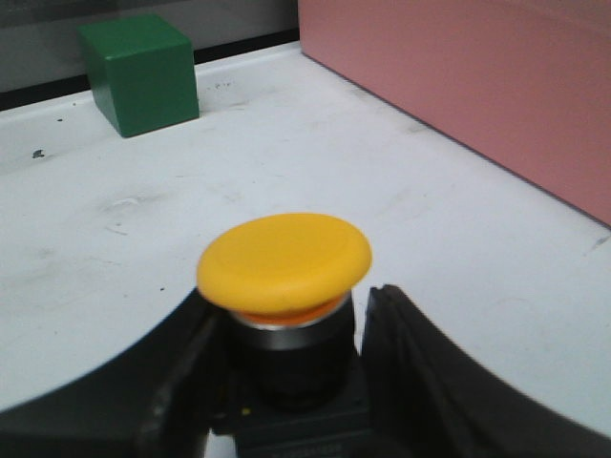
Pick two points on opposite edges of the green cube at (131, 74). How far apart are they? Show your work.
True size ≈ 6.6 cm
Endpoints: (89, 85), (193, 59)
Apparent size = sqrt((193 - 89)^2 + (85 - 59)^2) = 107 px
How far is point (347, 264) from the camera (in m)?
0.101
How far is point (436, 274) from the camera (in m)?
0.205
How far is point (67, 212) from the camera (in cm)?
22.2
